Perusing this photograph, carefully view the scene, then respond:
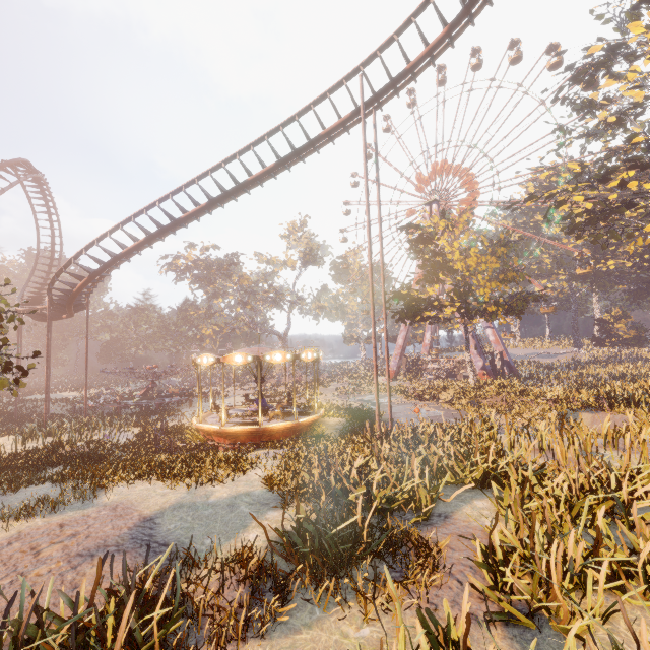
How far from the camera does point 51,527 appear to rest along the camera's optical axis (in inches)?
293

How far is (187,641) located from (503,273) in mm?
33260

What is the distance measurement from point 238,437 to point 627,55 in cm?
3710

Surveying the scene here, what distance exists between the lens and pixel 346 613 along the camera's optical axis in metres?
4.70

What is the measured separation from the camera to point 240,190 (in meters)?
17.6

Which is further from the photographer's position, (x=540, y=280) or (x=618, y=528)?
(x=540, y=280)

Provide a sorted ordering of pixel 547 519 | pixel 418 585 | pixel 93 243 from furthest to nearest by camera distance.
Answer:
pixel 93 243, pixel 547 519, pixel 418 585

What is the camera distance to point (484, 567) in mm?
5090

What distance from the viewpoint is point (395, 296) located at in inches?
1332

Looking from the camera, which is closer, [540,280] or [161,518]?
[161,518]

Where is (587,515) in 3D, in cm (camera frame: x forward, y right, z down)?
(629, 508, 368)

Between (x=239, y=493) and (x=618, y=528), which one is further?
(x=239, y=493)

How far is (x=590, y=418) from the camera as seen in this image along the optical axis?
1841cm

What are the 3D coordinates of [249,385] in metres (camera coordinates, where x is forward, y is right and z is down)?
(57.03, -13.28, 10.60)

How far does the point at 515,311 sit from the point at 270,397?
1051 inches

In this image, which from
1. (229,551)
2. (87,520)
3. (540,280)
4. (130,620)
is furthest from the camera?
(540,280)

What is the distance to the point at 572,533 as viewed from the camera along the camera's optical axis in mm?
4863

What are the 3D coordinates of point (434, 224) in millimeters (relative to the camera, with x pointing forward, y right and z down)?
(33156, 11138, -10206)

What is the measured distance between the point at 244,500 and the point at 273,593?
11.8 feet

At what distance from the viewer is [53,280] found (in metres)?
20.3

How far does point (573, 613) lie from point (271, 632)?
13.0 ft

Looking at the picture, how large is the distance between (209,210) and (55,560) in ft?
58.0

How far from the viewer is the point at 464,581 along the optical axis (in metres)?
5.25
